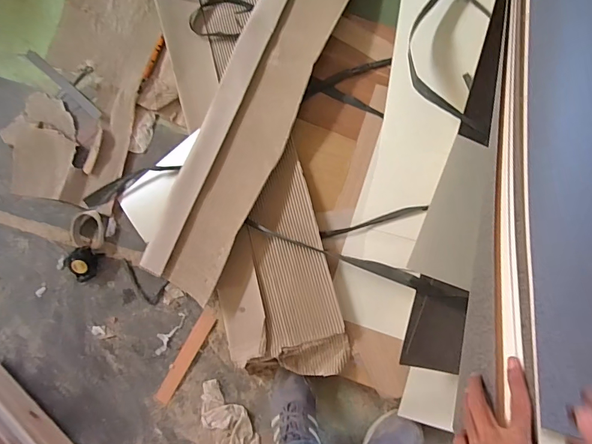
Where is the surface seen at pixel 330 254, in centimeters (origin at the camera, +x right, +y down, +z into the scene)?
(7.1, 6.7, 81.3)

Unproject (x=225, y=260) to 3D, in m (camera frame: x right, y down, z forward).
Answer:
(-0.146, 0.081, 0.815)

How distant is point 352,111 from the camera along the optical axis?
0.824 m

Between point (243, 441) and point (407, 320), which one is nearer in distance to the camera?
point (407, 320)

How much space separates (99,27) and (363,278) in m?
0.847

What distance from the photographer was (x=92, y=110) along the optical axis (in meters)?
0.936

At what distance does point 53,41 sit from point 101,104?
0.660 ft

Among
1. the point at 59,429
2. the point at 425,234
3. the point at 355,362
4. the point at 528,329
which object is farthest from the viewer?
the point at 59,429

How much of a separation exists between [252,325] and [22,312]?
59.6cm

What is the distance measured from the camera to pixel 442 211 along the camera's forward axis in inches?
28.85

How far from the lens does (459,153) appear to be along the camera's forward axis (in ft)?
2.371

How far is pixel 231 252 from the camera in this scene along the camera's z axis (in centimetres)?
81.9

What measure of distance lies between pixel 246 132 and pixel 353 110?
0.769 ft

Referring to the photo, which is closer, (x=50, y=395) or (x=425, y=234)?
(x=425, y=234)

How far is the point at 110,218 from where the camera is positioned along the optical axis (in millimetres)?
925

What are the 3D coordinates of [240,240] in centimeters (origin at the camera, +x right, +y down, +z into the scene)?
(-11.6, 3.9, 82.6)

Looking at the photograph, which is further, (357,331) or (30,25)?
(30,25)

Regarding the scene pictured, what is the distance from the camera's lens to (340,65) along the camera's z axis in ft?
2.706

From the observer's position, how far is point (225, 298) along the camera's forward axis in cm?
83.6

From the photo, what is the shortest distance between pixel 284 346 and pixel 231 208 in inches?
12.12

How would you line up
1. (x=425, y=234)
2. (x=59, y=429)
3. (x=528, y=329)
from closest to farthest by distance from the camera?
1. (x=528, y=329)
2. (x=425, y=234)
3. (x=59, y=429)

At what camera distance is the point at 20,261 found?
93.8 cm

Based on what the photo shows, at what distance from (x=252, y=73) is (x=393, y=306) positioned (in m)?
0.570
